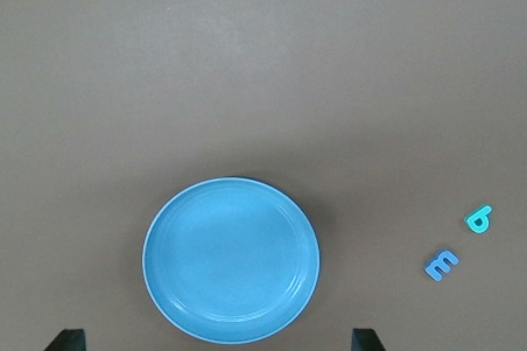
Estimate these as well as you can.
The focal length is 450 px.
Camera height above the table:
50cm
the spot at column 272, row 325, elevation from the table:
2cm
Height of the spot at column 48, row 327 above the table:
0cm
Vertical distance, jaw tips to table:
35cm
